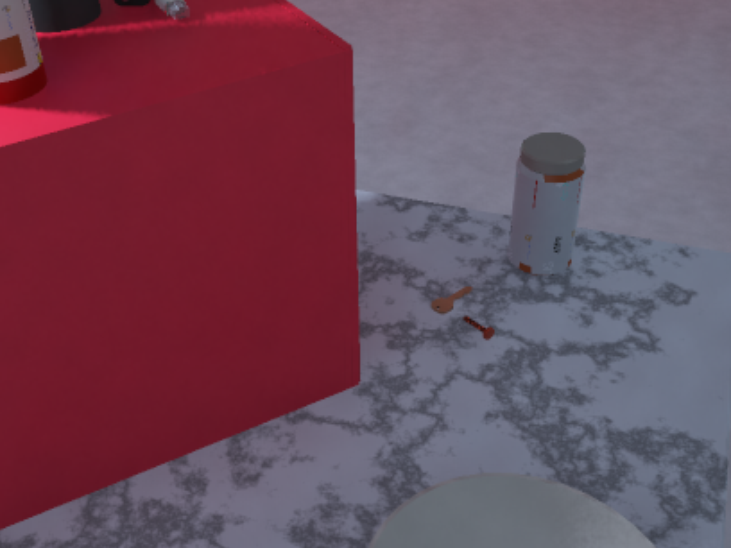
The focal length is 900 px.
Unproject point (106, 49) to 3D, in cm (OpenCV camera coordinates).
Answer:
(-18.0, -15.6, 60.6)

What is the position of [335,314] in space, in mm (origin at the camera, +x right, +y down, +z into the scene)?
(-25, 32, 723)

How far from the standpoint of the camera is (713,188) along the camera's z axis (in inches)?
98.23

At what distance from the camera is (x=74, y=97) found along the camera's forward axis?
54.9 centimetres

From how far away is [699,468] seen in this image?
2.352ft

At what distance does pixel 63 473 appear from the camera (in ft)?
2.187

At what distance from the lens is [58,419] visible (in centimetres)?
63.6

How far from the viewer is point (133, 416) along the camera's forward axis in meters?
0.671

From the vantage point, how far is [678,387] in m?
0.783

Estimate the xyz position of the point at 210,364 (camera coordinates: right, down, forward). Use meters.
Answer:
(-0.119, 0.069, 0.683)

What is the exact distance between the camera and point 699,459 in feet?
2.374

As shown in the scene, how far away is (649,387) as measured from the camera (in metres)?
0.783
